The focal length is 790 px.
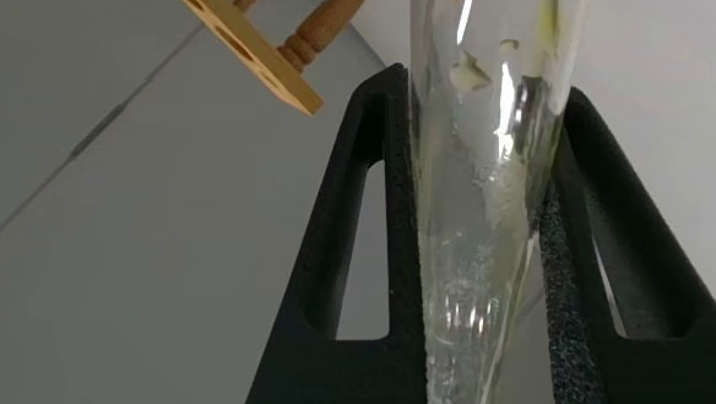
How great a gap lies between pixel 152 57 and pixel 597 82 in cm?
32.1

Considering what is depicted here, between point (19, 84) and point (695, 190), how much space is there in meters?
0.397

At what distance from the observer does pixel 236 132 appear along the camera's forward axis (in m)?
0.574

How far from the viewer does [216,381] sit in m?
0.643

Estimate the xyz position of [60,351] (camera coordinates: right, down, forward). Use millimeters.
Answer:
(-207, 103, 578)

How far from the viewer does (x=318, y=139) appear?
0.606m

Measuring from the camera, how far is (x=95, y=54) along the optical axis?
1.669 feet

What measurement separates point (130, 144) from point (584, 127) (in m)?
0.468

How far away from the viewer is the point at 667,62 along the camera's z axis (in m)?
0.251

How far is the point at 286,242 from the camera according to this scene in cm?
62.8

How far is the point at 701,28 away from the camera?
0.218m

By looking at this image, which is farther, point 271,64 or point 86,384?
point 86,384

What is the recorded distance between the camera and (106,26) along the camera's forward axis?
0.505 metres

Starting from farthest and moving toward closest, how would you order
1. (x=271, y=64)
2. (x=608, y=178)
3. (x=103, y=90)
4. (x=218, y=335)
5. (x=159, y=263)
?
(x=218, y=335)
(x=159, y=263)
(x=103, y=90)
(x=271, y=64)
(x=608, y=178)

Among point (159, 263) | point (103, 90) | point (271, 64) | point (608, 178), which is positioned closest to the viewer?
point (608, 178)

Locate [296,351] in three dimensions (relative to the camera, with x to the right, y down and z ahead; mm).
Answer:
(-6, 15, 84)

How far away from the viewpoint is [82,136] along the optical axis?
1.728 feet

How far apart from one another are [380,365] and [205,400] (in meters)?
0.592

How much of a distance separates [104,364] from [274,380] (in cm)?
55.3

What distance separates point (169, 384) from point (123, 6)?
11.39 inches

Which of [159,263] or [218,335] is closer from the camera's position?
[159,263]

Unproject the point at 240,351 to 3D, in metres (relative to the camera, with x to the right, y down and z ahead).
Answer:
(-0.091, 0.116, 0.646)
